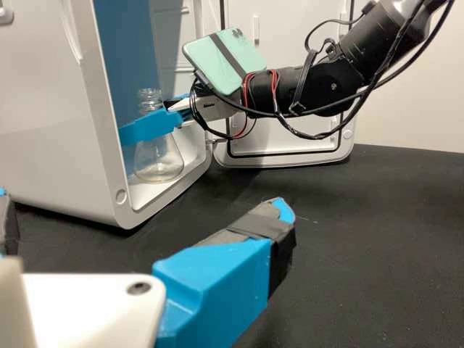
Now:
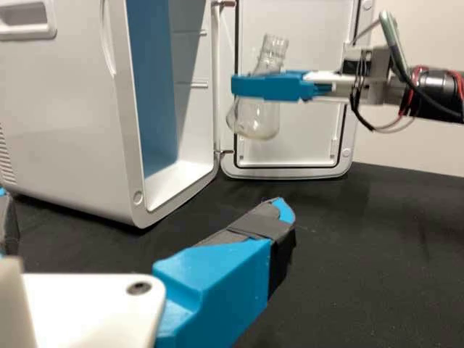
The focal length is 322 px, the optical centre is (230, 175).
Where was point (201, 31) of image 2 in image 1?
[183, 9]
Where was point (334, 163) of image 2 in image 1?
[335, 146]
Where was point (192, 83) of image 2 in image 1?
[177, 68]
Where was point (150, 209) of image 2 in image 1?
[136, 208]
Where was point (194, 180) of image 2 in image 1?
[185, 173]
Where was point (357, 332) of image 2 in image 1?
[369, 338]
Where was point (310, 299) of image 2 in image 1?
[315, 301]
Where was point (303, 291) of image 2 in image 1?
[306, 293]
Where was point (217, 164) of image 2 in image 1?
[209, 154]
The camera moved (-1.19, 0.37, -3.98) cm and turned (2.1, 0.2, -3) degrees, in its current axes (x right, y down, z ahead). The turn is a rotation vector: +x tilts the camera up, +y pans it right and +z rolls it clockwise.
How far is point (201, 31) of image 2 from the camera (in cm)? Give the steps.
Match in image 1: (183, 9)
Lens distortion: small
With the camera's turn undone = (183, 9) rotated by (-2.1, -0.2, 3) degrees = (191, 21)
Shift in x = 191 - 201 = -10 px
Pixels from centre = 191 - 230 = -39 px
Depth = (focal length · move right - pixels from centre · move ahead) / shift = (322 · (-1.19) - (-39) · (-3.98)) / (-10) = (-383.18 - 155.22) / (-10) = -538.4 / (-10) = 53.8 cm
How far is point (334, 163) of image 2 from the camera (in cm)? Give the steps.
Match in image 1: (335, 146)
Lens distortion: small
With the camera's turn undone = (335, 146) rotated by (-2.1, -0.2, 3) degrees = (335, 163)
Shift in x = 335 - 334 = 1 px, too small to triangulate
Estimated depth ≈ 63.1 cm
